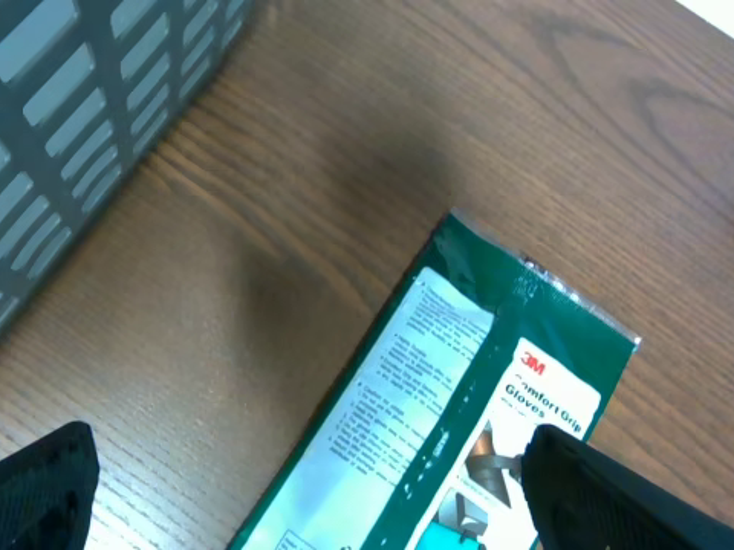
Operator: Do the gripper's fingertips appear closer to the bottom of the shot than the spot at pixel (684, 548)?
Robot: No.
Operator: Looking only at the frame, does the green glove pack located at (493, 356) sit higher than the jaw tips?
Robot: Yes.
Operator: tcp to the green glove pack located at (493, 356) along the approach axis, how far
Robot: Something like 16.1 centimeters.
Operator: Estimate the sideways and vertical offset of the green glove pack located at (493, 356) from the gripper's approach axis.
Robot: The gripper should go 10.5 centimeters right and 9.2 centimeters down.
